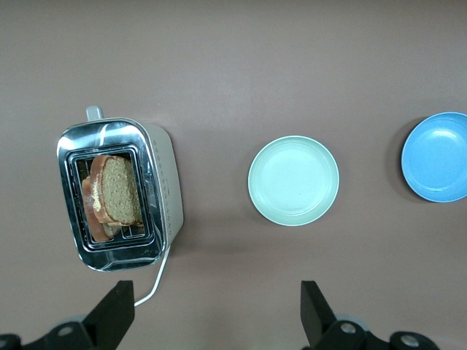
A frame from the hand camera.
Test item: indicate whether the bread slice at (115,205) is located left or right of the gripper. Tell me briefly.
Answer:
Looks like left.
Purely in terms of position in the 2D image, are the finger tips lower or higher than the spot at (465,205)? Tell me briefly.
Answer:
The finger tips are lower in the 2D image.
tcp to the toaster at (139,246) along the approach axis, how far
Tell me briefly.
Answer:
29.5 centimeters in the pointing direction.
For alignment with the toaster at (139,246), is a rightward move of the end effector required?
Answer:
No
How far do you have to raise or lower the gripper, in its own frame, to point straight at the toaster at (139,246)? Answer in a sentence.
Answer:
Move 7.6 centimeters down.
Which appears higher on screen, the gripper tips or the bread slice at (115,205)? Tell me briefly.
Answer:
The bread slice at (115,205) is higher in the image.
